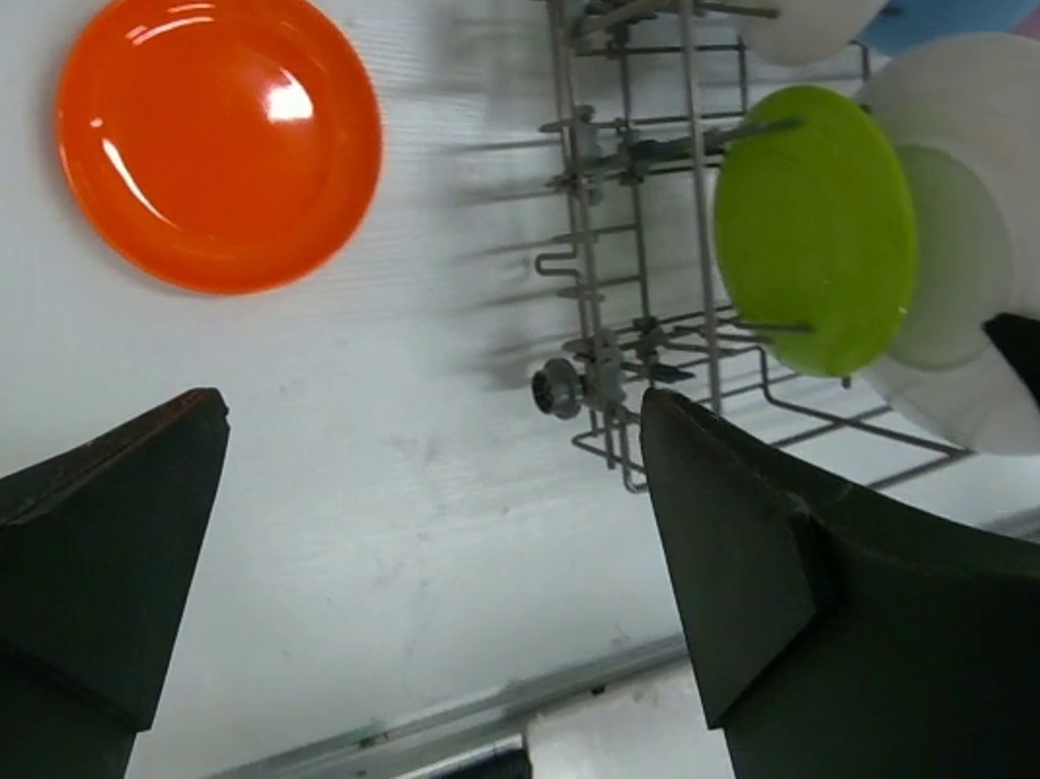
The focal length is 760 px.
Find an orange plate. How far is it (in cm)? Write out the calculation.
Pixel: (219, 127)
Edges: (98, 12), (337, 250)
Size in the image = √((337 - 98)² + (250 - 12)²) = 337 px
Real size ≈ 15.1 cm
Depth = focal length × real size / size in the image = 760 × 15.1 / 337 = 34.1 cm
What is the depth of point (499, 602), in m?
0.471
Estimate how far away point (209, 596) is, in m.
0.395
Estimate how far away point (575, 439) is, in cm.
47.2
